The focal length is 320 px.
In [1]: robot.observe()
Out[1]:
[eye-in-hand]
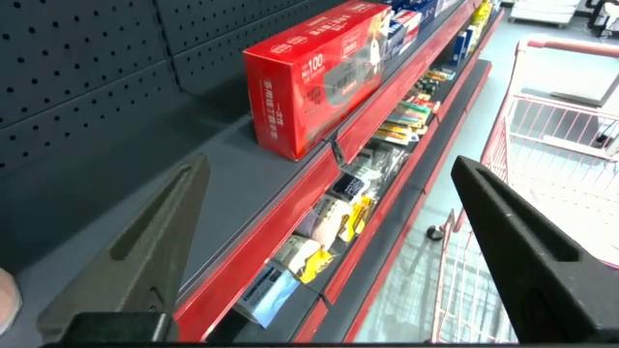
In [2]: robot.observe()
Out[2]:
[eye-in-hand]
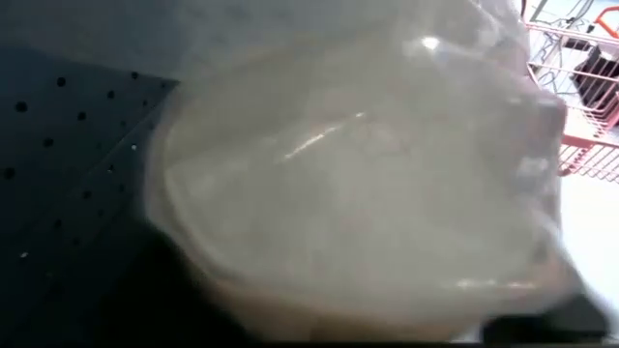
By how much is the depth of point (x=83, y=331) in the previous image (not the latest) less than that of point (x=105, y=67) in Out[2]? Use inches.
6.0 inches.

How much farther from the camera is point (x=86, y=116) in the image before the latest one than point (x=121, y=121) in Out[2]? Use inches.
8.8 inches.

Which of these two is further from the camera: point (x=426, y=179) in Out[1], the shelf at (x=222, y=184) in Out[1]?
Point (x=426, y=179) in Out[1].

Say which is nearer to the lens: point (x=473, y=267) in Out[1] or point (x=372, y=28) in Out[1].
Point (x=372, y=28) in Out[1].

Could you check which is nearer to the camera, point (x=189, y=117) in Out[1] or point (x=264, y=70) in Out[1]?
Point (x=264, y=70) in Out[1].

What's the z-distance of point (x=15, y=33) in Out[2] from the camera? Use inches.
6.5 inches.

